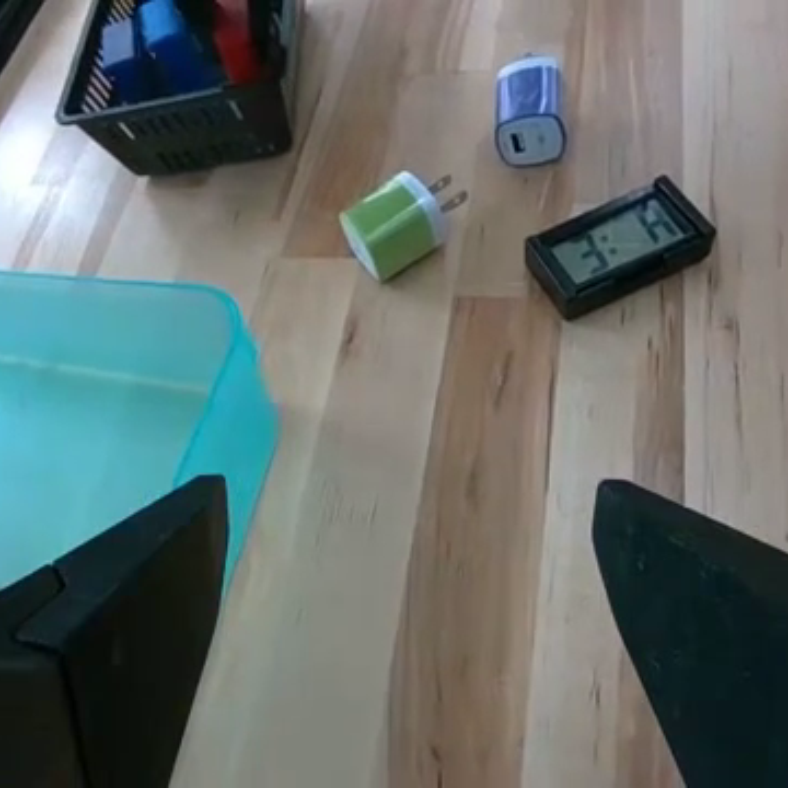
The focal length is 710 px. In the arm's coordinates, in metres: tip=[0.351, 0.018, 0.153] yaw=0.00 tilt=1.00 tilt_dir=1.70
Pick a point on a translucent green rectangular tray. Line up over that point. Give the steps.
Translucent green rectangular tray: pixel (195, 349)
Spot straight below the gripper: (477, 723)
Error right in the image ≈ -0.094 m
Error up in the image ≈ 0.133 m
Image right, in the arm's axes = (cos(yaw), sin(yaw)) = (cos(0.00), sin(0.00)) = (1.000, 0.000)
Image up, in the arm's axes = (-sin(yaw), cos(yaw)) = (0.000, 1.000)
Move = error right × image right + error up × image up = -0.094 × (1.000, 0.000) + 0.133 × (0.000, 1.000) = (-0.094, 0.133) m
Target = tip + move = (0.351, 0.018) + (-0.094, 0.133) = (0.257, 0.151) m
Length of the move = √((-0.094)² + 0.133²) = 0.163 m
Lined up before the move (within 0.02 m)? 0.163 ≥ 0.02, so no
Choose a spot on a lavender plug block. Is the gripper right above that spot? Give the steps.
Lavender plug block: pixel (528, 110)
Spot straight below the gripper: (477, 723)
Error right in the image ≈ 0.048 m
Error up in the image ≈ 0.224 m
Image right, in the arm's axes = (cos(yaw), sin(yaw)) = (cos(0.00), sin(0.00)) = (1.000, 0.000)
Image up, in the arm's axes = (-sin(yaw), cos(yaw)) = (0.000, 1.000)
Move = error right × image right + error up × image up = 0.048 × (1.000, 0.000) + 0.224 × (0.000, 1.000) = (0.048, 0.224) m
Target = tip + move = (0.351, 0.018) + (0.048, 0.224) = (0.399, 0.242) m
Length of the move = √(0.048² + 0.224²) = 0.229 m
Lined up (within 0.02 m)? 0.229 ≥ 0.02, so no
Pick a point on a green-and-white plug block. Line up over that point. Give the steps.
Green-and-white plug block: pixel (395, 224)
Spot straight below the gripper: (477, 723)
Error right in the image ≈ -0.012 m
Error up in the image ≈ 0.178 m
Image right, in the arm's axes = (cos(yaw), sin(yaw)) = (cos(0.00), sin(0.00)) = (1.000, 0.000)
Image up, in the arm's axes = (-sin(yaw), cos(yaw)) = (0.000, 1.000)
Move = error right × image right + error up × image up = -0.012 × (1.000, 0.000) + 0.178 × (0.000, 1.000) = (-0.012, 0.178) m
Target = tip + move = (0.351, 0.018) + (-0.012, 0.178) = (0.339, 0.196) m
Length of the move = √((-0.012)² + 0.178²) = 0.178 m
Lined up before the move (within 0.02 m)? 0.178 ≥ 0.02, so no
